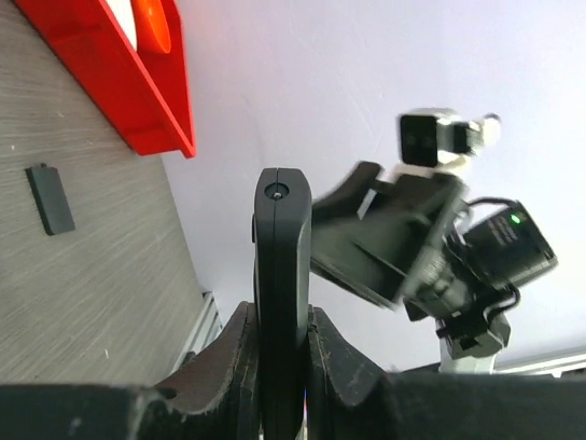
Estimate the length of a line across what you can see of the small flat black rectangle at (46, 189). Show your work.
True size ≈ 5.8 cm
Endpoints: (39, 165), (61, 233)
Size in pixels = √((61 - 39)² + (233 - 165)²) = 71 px
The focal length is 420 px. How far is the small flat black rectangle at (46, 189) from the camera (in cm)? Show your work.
Depth = focal length × true size / size in pixels = 420 × 5.8 / 71 = 34.3 cm
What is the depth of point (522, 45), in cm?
69.3
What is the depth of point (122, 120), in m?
0.50
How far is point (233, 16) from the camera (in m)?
0.68
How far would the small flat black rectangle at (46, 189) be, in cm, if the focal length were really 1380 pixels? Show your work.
Depth = focal length × true size / size in pixels = 1380 × 5.8 / 71 = 112.7 cm
